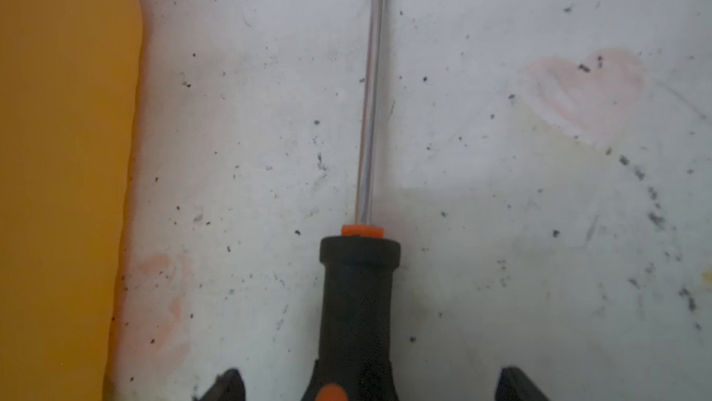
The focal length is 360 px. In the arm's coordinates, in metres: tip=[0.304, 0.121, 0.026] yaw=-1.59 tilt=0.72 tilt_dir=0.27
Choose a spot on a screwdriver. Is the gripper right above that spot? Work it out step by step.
Screwdriver: at (356, 316)
Where the gripper would land: (368, 385)
Error right in the picture ≈ -0.003 m
Error up in the picture ≈ 0.017 m
Picture right, in the arm's axes = (cos(yaw), sin(yaw)) = (cos(-1.59), sin(-1.59)) = (-0.019, -1.000)
Picture up, in the arm's axes = (-sin(yaw), cos(yaw)) = (1.000, -0.019)
Move = error right · picture right + error up · picture up = -0.003 · (-0.019, -1.000) + 0.017 · (1.000, -0.019) = (0.017, 0.003) m
Goal = tip + move = (0.304, 0.121) + (0.017, 0.003) = (0.321, 0.124) m
Length of the move = √(0.017² + 0.003²) = 0.017 m
Lined up (within 0.02 m)? 0.017 < 0.02, so yes
